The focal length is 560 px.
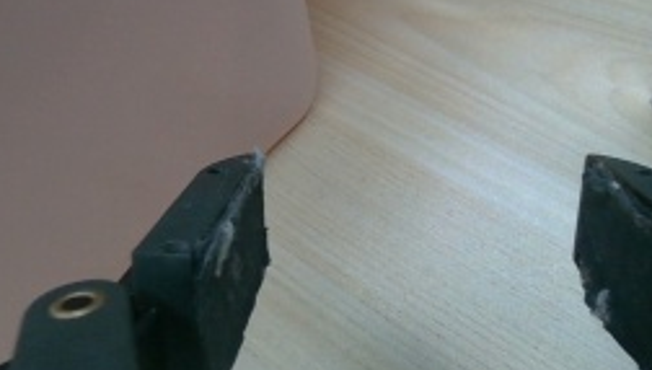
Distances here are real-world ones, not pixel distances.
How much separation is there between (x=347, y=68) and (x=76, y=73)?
10.1 cm

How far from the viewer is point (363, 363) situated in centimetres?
14.3

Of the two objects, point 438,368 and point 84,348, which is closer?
point 84,348

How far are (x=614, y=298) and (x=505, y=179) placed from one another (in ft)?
0.272

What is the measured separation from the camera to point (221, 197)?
84 mm

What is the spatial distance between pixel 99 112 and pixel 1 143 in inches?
0.79

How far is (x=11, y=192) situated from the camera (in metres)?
0.119

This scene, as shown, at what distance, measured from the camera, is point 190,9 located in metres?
0.128

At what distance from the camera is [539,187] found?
0.160 m

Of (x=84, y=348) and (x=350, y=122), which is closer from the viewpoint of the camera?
(x=84, y=348)

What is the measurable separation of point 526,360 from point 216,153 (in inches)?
3.87

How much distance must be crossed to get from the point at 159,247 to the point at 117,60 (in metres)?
0.065

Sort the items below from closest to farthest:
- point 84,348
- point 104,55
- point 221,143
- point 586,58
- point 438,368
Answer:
point 84,348
point 104,55
point 438,368
point 221,143
point 586,58

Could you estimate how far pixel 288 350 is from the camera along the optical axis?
14.8 centimetres

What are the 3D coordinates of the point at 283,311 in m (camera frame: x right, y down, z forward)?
(-0.011, 0.034, 0.154)

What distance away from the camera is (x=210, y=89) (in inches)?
5.77

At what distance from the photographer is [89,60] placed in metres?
0.116

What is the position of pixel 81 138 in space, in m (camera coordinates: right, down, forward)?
(-0.052, -0.010, 0.125)

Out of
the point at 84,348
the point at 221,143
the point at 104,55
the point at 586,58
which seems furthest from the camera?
the point at 586,58

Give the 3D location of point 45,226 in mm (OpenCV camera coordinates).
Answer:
(-62, 9, 130)

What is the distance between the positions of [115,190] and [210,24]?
4.6 cm

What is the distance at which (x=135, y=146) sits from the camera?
13.8cm

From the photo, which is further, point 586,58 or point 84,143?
point 586,58
